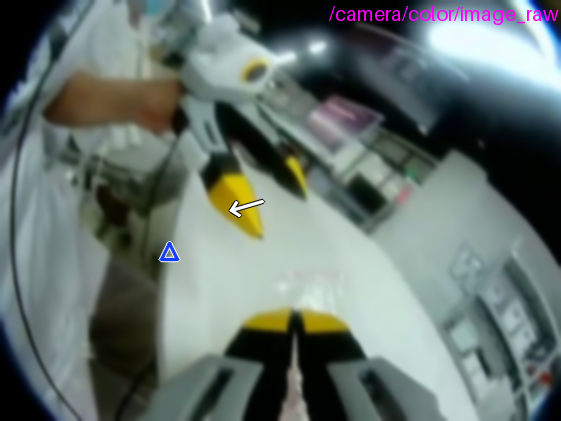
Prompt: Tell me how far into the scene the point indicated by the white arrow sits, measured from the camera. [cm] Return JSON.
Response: {"estimate_cm": 13.9}

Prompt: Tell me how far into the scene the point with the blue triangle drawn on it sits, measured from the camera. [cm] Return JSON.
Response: {"estimate_cm": 14.9}

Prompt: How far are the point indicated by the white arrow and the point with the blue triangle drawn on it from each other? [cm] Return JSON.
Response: {"estimate_cm": 7.0}

